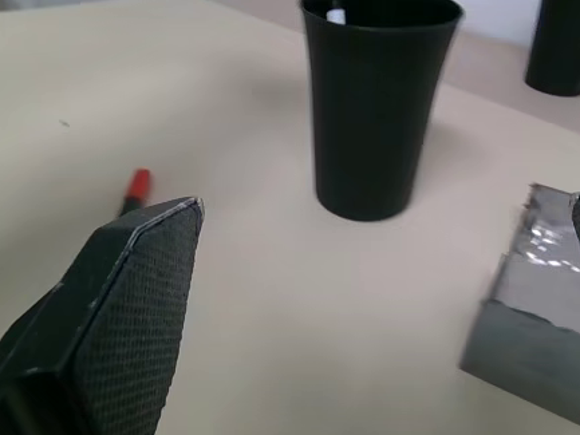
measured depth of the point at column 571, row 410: 0.195 m.
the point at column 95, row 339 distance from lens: 0.063 m.
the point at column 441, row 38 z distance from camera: 0.225 m.
